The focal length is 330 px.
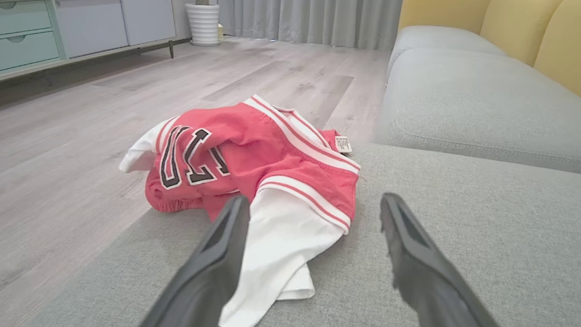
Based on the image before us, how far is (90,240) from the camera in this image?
2.773 feet

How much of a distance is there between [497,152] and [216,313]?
658mm

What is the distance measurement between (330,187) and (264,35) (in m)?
3.99

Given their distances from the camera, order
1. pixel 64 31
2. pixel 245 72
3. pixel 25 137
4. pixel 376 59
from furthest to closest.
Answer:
pixel 376 59, pixel 245 72, pixel 64 31, pixel 25 137

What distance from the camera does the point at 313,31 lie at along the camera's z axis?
3.78 meters

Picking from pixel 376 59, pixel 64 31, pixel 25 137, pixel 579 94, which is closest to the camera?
pixel 579 94

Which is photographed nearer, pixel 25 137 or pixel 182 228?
pixel 182 228

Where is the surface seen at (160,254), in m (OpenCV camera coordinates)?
(-0.115, 0.080, 0.294)

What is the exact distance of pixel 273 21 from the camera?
3.87 metres

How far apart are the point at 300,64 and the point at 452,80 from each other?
6.734 ft

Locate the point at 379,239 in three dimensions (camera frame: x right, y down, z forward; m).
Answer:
(0.082, 0.069, 0.294)

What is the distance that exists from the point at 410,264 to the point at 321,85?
7.351 feet

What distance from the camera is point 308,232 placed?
25.9 cm

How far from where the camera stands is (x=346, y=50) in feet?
11.37

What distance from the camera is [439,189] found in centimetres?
37.1

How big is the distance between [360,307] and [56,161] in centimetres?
131.9

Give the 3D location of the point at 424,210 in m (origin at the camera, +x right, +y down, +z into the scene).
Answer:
(0.139, 0.049, 0.330)

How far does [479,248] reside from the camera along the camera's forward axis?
0.917 ft

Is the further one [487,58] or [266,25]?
[266,25]

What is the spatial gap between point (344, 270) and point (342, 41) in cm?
379.9

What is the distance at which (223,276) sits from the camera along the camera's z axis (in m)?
0.08

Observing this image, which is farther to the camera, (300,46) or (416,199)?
(300,46)

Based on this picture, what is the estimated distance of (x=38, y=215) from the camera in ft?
3.05
